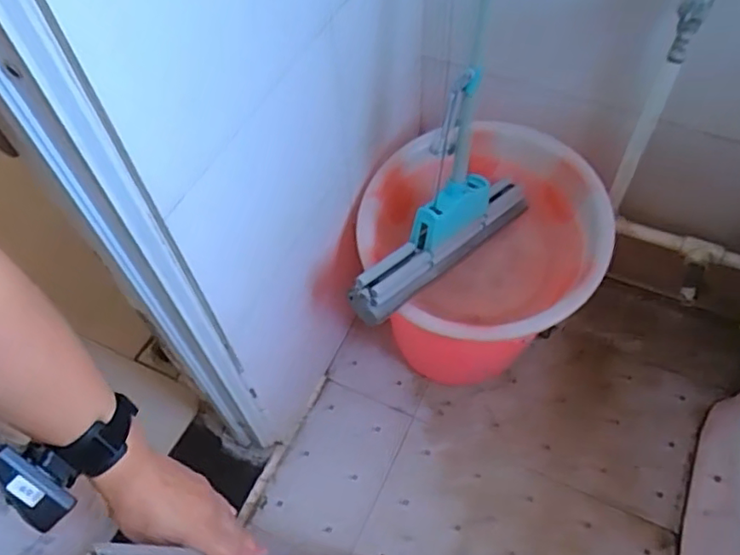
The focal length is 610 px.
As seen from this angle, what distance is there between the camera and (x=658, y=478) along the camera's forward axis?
3.462 feet

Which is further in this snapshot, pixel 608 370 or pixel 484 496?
pixel 608 370

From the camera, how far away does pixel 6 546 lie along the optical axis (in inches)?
21.80

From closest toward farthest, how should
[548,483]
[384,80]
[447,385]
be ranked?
[384,80] → [548,483] → [447,385]

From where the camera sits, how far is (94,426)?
0.45 metres

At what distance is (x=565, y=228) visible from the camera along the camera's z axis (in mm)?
1067

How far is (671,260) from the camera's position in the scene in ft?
3.46

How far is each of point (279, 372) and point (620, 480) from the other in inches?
24.40

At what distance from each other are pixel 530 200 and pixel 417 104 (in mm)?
267

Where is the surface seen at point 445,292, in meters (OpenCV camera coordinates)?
(0.127, 0.025, 1.018)

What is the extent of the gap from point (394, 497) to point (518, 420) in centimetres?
27.1

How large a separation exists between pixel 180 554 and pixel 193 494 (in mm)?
54

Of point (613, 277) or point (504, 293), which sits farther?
point (613, 277)

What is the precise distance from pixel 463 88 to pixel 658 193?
435 millimetres

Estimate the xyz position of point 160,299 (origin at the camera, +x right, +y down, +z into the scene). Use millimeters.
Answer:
(-229, 24, 666)

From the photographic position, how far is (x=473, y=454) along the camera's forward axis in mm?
1112

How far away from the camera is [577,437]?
1121 mm

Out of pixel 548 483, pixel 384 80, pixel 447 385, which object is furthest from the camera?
pixel 447 385

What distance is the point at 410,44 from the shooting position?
3.227 feet

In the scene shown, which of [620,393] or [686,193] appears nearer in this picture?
[686,193]

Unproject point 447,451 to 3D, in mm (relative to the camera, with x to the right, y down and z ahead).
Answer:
(142, 319, 1116)

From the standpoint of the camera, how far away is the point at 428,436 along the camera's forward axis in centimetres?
113.6

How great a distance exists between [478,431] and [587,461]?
0.20 meters
